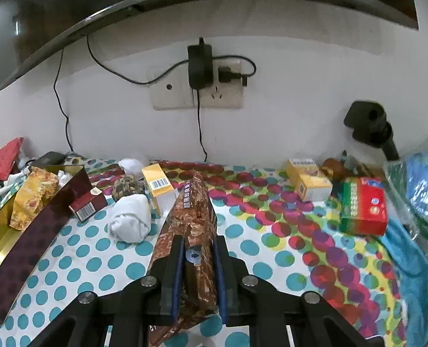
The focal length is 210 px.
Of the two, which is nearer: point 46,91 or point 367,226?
point 367,226

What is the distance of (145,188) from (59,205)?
0.159 meters

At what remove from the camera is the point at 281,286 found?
189 mm

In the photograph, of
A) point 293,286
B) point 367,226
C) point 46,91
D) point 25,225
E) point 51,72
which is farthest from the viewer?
point 46,91

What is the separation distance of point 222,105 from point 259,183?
0.150 m

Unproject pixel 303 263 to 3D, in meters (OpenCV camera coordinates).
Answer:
(0.109, 0.105, 0.211)

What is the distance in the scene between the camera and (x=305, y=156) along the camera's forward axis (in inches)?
14.40

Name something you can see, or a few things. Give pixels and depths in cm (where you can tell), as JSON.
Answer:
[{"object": "brown crinkly snack bag", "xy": [191, 230]}, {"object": "stiff yellow carton", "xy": [159, 184], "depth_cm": 27.6}, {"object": "soft rolled white sock", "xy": [131, 218], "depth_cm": 23.9}, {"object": "spotted tablecloth", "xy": [266, 263], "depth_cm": 21.8}]

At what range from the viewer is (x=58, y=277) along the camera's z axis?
0.631 feet

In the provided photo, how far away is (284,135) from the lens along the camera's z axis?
1.167ft

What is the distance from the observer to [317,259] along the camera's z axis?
0.213m

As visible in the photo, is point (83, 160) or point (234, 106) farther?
point (83, 160)

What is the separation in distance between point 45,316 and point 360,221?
0.425 meters

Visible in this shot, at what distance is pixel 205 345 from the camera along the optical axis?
0.460ft

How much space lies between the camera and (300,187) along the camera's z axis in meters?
0.309

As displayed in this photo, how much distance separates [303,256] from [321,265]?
26mm

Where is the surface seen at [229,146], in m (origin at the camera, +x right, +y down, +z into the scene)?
(0.030, -0.052, 0.394)

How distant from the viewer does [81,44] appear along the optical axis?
31.8 centimetres
